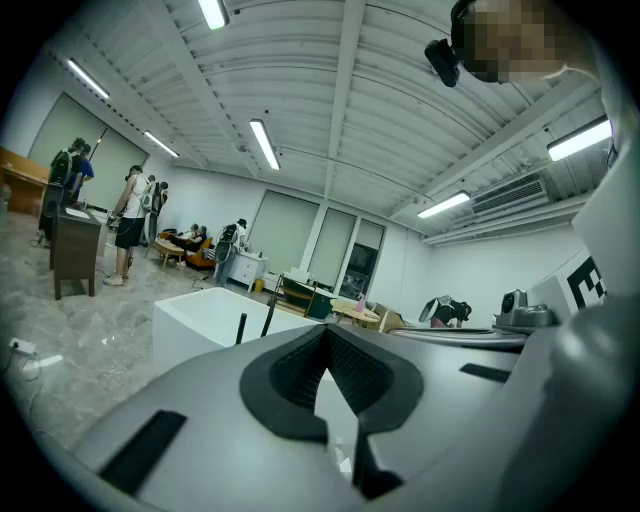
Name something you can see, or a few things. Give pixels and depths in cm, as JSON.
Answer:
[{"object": "tub", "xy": [195, 315], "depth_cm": 88.2}]

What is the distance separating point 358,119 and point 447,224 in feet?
9.76

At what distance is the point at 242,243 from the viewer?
3.05 metres

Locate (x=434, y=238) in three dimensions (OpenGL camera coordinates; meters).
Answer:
(2.696, 0.384, -3.132)

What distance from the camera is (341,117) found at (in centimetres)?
135.4

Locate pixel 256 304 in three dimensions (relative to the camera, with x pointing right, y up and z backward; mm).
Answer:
(-586, -448, -1248)

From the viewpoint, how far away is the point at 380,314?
2.49 m

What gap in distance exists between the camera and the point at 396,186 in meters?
2.45

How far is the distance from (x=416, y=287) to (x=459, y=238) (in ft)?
5.28

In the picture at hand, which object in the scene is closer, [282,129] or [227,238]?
[282,129]

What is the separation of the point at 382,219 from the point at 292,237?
7.679 ft

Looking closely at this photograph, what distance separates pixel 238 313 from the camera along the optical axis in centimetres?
120.9

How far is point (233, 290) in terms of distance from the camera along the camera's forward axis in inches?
106.30

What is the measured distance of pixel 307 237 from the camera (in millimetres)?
3689

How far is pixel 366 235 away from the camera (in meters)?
3.73

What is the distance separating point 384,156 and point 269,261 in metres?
3.23

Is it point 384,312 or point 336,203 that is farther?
point 336,203

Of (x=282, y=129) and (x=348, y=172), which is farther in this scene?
(x=348, y=172)
